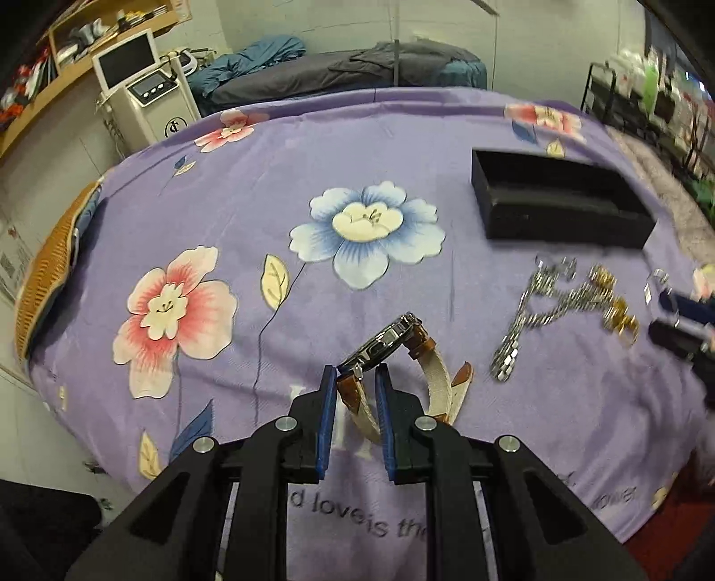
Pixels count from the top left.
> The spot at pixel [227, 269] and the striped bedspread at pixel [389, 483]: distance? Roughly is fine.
not in frame
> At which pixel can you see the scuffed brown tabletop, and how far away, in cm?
not found
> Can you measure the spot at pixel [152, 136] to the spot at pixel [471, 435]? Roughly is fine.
149 cm
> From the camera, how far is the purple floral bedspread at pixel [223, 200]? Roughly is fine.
31 cm
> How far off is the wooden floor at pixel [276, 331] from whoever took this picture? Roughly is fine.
no wooden floor in view
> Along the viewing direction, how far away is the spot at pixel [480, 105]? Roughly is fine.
33 cm
